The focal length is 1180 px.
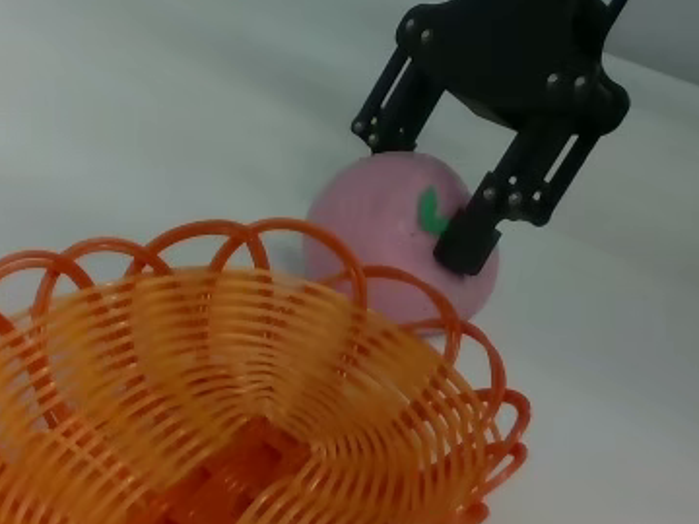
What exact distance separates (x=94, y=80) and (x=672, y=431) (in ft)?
0.948

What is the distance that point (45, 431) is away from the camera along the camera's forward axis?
0.276 meters

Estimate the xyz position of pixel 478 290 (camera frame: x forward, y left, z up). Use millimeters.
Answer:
(393, -42, -9)

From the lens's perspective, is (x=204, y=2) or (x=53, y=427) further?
(x=204, y=2)

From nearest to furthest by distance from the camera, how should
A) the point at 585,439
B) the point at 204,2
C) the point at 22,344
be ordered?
1. the point at 22,344
2. the point at 585,439
3. the point at 204,2

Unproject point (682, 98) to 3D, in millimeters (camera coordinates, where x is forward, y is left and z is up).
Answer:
(782, -211, 106)

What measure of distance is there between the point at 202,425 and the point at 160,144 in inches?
8.35

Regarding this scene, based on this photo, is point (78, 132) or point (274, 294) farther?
point (78, 132)

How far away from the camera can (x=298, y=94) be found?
1.936 ft

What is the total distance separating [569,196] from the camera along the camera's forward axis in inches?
22.38

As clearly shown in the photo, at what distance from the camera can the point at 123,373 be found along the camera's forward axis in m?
0.299

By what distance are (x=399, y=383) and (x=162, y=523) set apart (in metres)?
0.078

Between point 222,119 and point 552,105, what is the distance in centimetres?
22.1

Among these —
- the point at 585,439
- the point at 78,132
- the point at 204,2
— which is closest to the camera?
the point at 585,439

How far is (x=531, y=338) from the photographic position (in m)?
0.432

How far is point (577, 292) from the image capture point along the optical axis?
478mm

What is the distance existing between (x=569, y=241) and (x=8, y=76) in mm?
254

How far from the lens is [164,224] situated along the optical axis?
428 mm

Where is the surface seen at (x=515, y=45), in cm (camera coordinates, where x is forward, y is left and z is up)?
(35.2, -4.8, 6.4)

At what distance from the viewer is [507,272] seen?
0.475m

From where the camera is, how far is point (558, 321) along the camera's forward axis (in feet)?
1.479

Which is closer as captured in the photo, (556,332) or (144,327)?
(144,327)

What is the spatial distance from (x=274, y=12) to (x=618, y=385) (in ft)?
1.234
